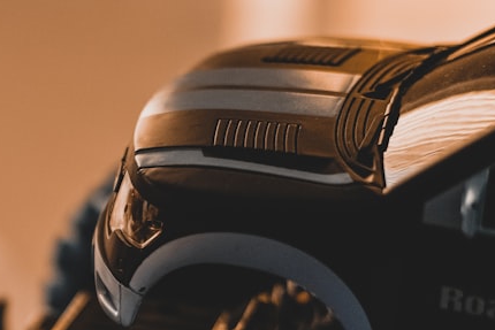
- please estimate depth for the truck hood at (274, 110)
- 41.2 cm
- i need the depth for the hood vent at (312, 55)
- 43.3 cm
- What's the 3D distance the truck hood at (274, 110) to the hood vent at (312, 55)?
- 2.8 cm
